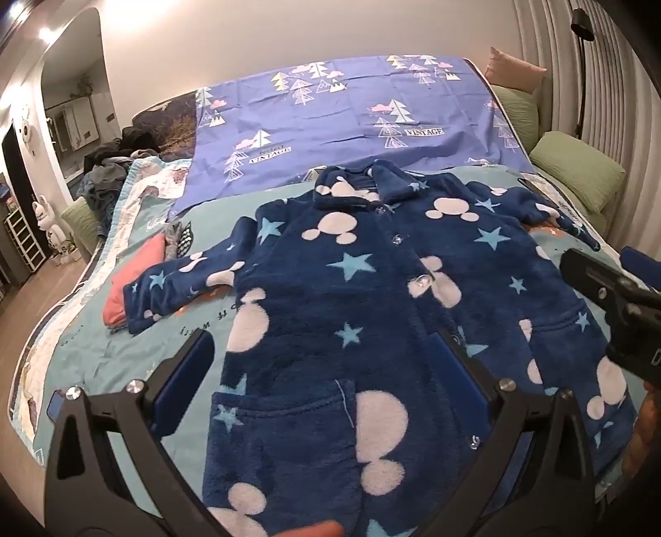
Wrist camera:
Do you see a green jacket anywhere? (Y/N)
N
